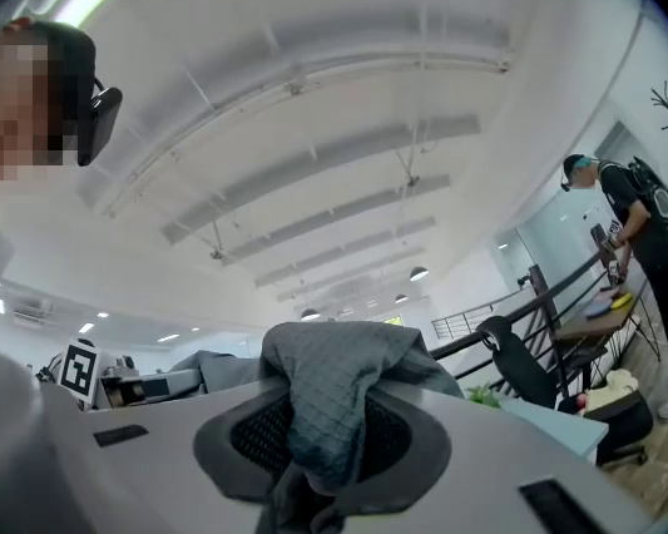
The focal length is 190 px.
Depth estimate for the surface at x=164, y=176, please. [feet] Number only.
5.9

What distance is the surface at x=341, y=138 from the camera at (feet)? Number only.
7.8

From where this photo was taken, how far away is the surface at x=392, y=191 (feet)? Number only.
12.3

